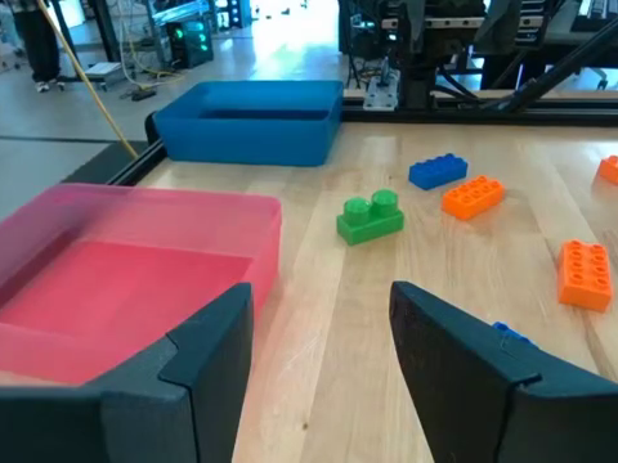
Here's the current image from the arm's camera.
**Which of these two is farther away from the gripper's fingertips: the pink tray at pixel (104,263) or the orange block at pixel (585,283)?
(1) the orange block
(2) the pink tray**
2

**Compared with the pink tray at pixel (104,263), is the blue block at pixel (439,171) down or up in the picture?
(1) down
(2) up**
2

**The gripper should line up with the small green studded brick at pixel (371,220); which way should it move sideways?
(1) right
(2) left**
1

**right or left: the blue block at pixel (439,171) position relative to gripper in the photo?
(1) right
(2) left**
1

